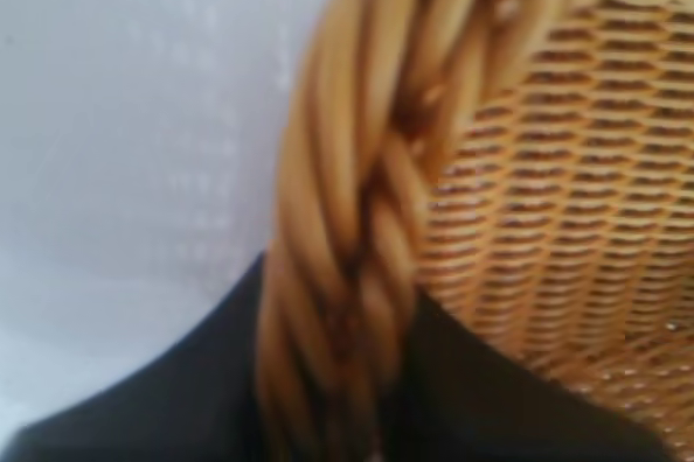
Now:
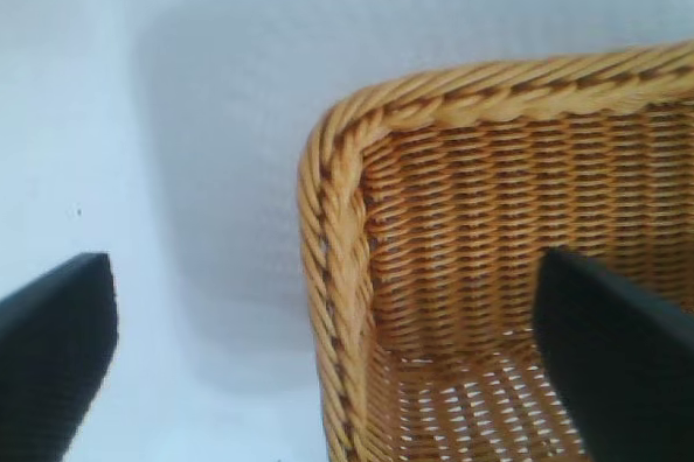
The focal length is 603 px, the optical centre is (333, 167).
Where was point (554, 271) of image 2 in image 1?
on the gripper
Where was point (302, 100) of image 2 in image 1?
out of view
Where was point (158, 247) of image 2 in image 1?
out of view
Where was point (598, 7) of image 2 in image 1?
out of view
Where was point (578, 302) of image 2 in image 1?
on the gripper
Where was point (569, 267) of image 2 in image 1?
on the gripper
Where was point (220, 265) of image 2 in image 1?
[54, 183]
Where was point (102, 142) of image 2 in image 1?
out of view
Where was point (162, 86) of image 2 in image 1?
out of view
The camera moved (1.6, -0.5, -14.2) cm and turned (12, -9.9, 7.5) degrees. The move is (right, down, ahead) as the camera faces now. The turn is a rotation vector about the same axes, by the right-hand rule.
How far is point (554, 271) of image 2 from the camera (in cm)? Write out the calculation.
Same point in image 1: it moves with the camera, so can't triangulate
Estimated depth ≈ 11.5 cm
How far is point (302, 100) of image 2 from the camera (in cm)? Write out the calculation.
Same point in image 1: out of view, so can't triangulate
Estimated depth ≈ 27.9 cm
